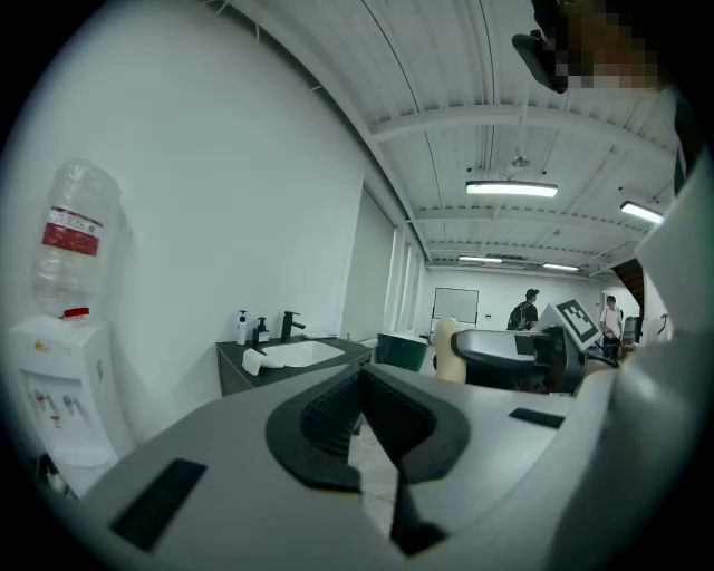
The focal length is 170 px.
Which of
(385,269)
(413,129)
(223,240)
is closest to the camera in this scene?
(223,240)

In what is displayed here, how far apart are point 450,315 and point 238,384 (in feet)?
16.116

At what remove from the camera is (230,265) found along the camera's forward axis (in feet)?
2.260

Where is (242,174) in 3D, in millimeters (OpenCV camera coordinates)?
(-578, -548, 667)

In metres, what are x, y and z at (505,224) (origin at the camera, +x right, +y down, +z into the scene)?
(2.954, -1.155, 2.604)

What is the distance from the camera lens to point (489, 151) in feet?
4.209

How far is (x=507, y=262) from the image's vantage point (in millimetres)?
3811

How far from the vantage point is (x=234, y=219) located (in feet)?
2.232

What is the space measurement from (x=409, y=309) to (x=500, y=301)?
2.736 m

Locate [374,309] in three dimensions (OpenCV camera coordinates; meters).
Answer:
(0.259, 0.406, 2.511)

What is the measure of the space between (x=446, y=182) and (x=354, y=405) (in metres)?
2.785

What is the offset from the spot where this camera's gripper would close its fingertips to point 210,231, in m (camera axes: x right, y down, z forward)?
(-0.657, -0.281, 0.479)

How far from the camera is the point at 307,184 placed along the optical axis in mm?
1036

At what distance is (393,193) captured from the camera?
2361mm

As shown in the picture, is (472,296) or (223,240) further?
(472,296)

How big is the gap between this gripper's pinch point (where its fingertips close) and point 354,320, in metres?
1.937

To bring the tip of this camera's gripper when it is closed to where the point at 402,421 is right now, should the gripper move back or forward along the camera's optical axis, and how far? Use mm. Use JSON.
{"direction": "back", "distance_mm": 41}

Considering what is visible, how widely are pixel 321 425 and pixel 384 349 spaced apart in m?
2.243

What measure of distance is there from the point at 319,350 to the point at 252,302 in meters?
0.494

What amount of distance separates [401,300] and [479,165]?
8.893ft

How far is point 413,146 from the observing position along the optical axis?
1567 millimetres

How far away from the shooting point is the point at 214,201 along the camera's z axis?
582 mm

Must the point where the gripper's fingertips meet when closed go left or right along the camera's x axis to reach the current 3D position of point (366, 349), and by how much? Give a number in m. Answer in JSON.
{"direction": "right", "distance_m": 0.052}

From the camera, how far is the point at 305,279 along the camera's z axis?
1109mm

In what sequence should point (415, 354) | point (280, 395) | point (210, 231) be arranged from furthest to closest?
1. point (415, 354)
2. point (210, 231)
3. point (280, 395)

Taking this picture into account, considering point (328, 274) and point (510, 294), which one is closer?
point (328, 274)

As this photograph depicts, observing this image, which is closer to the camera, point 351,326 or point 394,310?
point 351,326
